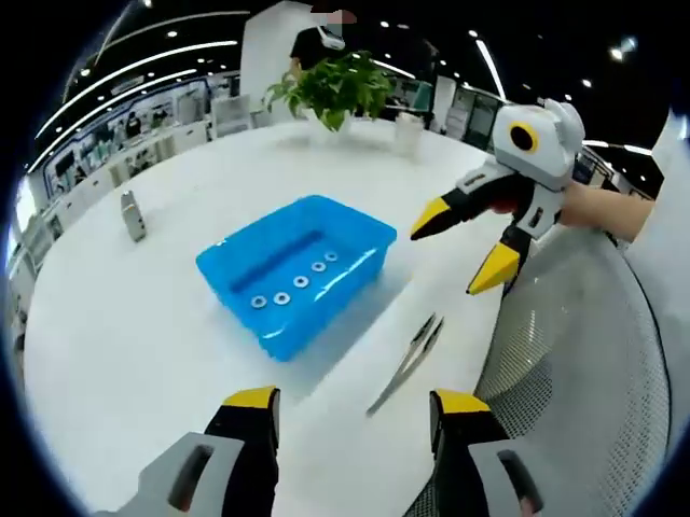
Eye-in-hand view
distance camera to the container at (232, 253): 0.200 meters
lens-to-tweezers at (409, 361) distance: 0.187 meters
pixel (427, 186) distance to camera: 0.467 meters
pixel (427, 186) ↔ pixel (207, 301) distance: 0.475 meters
pixel (380, 201) depth (from camera): 0.378 meters
